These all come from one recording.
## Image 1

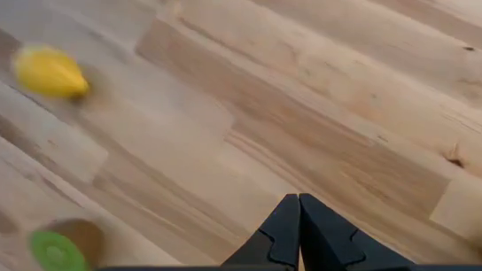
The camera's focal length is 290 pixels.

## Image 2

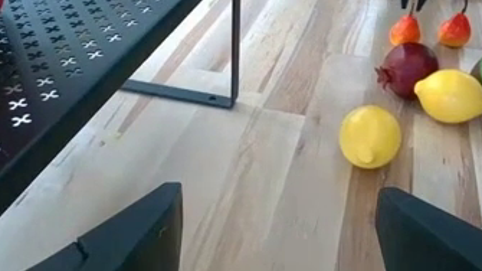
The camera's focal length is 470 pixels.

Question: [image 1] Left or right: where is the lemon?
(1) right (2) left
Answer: (2) left

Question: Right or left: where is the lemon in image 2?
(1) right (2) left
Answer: (1) right

